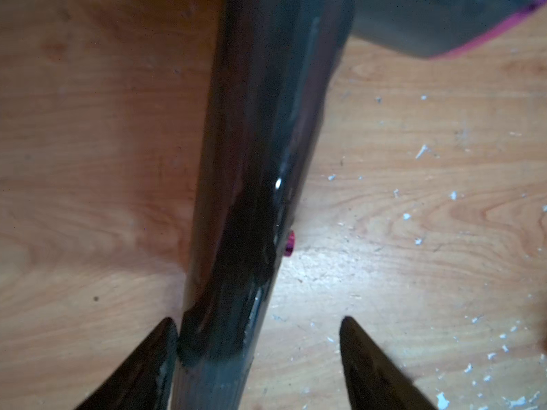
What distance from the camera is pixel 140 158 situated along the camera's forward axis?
104mm

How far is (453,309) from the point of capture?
172mm

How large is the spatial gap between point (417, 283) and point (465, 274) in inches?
1.38

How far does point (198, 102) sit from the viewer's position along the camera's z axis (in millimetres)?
100

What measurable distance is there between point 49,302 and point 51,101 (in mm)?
101

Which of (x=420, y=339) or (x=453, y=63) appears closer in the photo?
(x=453, y=63)

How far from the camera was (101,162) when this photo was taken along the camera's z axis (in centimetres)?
10.2

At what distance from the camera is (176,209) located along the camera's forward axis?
112mm

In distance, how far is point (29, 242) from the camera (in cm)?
10.9

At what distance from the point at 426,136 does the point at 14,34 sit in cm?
19.7

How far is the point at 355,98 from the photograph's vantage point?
11.6 centimetres

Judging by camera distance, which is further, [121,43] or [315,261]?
[315,261]

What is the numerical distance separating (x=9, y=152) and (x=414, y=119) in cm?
19.8

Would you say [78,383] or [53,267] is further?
[78,383]

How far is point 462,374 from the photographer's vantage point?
7.49 inches

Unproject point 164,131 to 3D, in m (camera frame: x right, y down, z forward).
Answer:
(-0.050, -0.032, 0.102)

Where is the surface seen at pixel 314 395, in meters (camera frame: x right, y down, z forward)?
(0.028, 0.125, 0.168)

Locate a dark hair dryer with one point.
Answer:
(255, 177)
